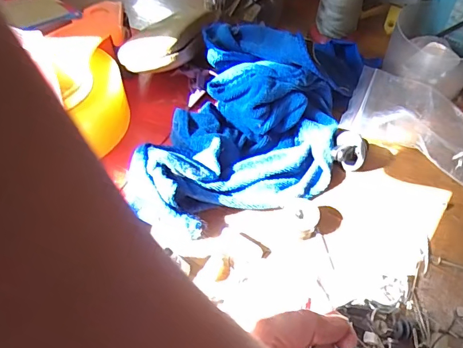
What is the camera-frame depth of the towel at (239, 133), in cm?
38.9
